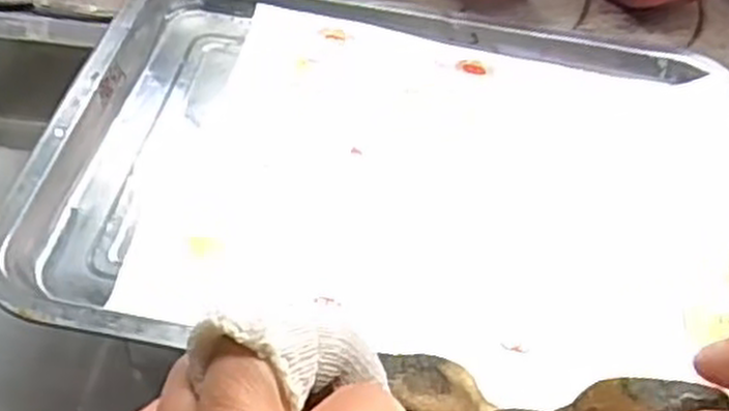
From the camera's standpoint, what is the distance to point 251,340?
19.8 centimetres

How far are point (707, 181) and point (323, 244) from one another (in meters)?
0.196

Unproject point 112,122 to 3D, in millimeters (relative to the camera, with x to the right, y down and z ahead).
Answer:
(-129, -42, 428)

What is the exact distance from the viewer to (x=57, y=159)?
392mm

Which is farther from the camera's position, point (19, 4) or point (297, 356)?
point (19, 4)

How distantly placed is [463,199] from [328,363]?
0.217m

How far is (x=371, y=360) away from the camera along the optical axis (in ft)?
0.758

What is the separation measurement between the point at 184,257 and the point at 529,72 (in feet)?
0.741

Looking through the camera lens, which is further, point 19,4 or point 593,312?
point 19,4

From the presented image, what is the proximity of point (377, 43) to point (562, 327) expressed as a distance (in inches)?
8.36

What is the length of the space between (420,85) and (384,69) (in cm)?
2.3

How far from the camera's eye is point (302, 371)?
0.205 metres

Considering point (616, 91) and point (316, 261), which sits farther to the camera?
point (616, 91)

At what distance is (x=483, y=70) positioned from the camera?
0.484 metres

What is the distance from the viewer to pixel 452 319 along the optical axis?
0.368 meters

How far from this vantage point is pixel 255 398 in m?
0.195

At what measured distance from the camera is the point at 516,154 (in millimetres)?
444

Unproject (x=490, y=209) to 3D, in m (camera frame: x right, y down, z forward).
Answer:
(0.062, 0.003, 0.415)

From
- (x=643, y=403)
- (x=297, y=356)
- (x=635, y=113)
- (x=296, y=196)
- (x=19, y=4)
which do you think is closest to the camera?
(x=297, y=356)

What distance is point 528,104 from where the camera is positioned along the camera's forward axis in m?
0.466

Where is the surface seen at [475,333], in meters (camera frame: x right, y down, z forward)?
(0.049, 0.057, 0.364)

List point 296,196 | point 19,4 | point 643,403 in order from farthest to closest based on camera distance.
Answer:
point 19,4 → point 296,196 → point 643,403

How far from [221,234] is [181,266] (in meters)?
0.026
